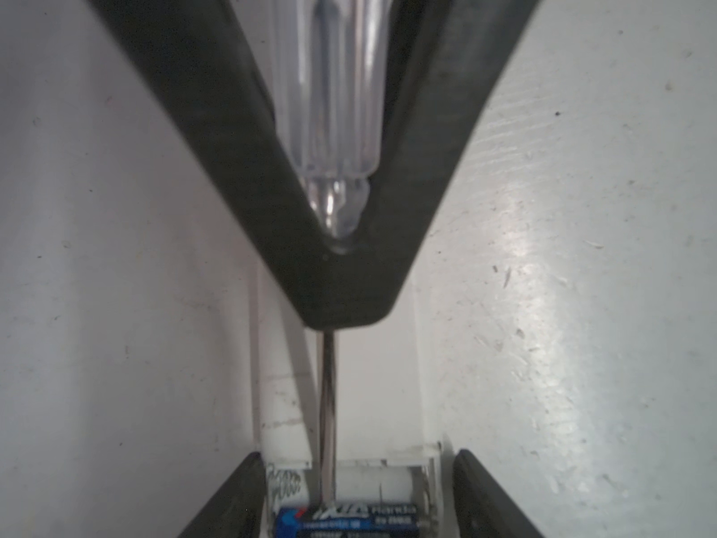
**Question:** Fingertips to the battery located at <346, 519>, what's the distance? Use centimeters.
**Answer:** 1.3 centimetres

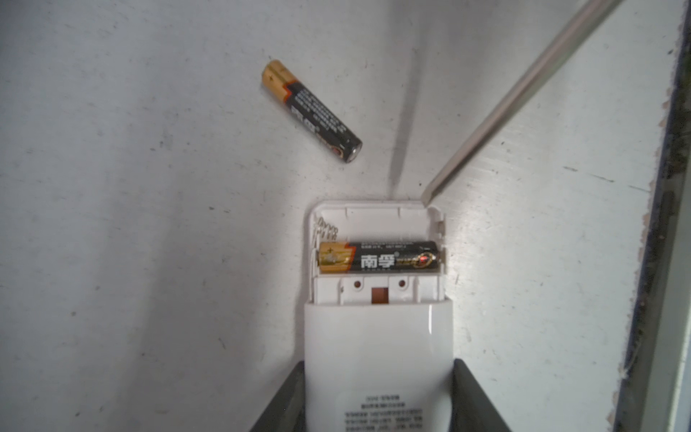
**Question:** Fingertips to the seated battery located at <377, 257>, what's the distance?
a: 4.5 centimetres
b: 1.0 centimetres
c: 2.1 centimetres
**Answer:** a

